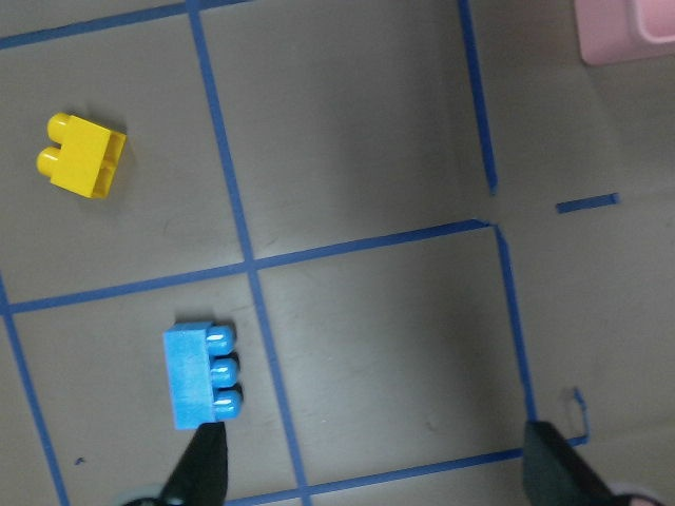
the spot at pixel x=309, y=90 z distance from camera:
447 mm
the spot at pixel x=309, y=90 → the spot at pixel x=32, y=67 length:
251 mm
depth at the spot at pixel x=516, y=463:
494 mm
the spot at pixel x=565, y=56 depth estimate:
447 mm
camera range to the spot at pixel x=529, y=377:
483 mm
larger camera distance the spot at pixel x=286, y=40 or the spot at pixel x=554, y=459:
the spot at pixel x=286, y=40
